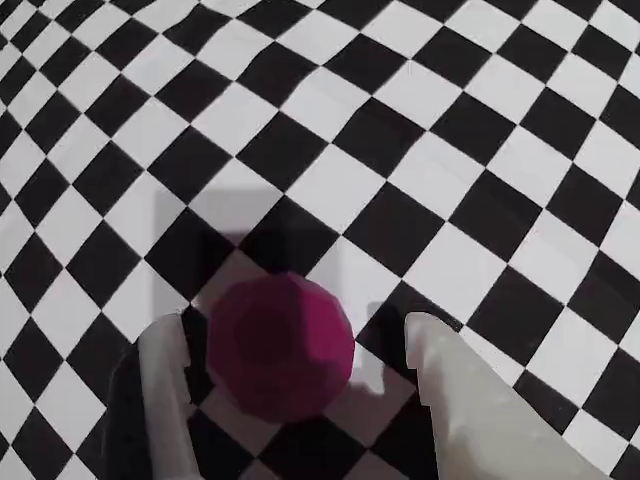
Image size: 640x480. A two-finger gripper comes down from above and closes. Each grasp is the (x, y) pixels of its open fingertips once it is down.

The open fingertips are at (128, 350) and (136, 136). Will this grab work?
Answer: No

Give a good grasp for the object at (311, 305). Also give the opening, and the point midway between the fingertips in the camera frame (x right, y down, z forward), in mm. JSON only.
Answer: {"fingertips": [[219, 439], [363, 268]], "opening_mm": 57, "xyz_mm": [-17, 29, 131]}

